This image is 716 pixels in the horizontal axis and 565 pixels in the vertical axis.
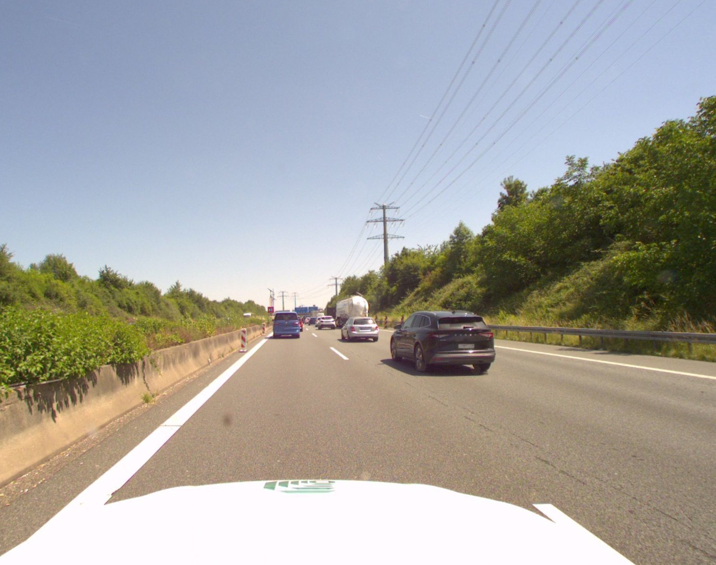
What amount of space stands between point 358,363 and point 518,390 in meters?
5.78

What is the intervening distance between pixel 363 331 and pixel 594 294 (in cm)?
1353

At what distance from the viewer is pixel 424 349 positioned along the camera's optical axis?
11.5 meters

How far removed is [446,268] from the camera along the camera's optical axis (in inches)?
2523

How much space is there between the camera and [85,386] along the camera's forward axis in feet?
17.9

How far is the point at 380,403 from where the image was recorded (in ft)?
24.7

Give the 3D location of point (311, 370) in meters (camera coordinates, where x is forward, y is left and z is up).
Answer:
(11.95, 1.36, -2.41)

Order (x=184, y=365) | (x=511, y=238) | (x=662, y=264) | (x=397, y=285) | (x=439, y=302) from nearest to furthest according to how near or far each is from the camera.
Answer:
(x=184, y=365) < (x=662, y=264) < (x=511, y=238) < (x=439, y=302) < (x=397, y=285)

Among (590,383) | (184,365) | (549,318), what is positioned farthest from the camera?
(549,318)

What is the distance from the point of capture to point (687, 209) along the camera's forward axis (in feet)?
60.9

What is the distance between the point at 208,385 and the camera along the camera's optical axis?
9.31 m

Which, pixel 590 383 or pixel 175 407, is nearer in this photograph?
pixel 175 407

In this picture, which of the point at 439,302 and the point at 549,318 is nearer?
the point at 549,318

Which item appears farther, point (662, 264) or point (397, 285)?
point (397, 285)

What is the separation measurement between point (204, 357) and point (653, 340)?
16077 millimetres

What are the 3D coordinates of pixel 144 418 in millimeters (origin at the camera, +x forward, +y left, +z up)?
(6101, 3227, -2017)

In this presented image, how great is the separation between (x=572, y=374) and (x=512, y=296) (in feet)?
97.9

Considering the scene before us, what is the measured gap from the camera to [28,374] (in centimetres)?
426

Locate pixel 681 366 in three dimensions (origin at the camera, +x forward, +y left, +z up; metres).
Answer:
(13.01, -8.40, -2.25)

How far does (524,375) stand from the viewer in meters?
11.1

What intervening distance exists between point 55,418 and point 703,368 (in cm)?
1441

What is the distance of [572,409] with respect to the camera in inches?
284

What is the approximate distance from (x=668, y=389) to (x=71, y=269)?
67.5m
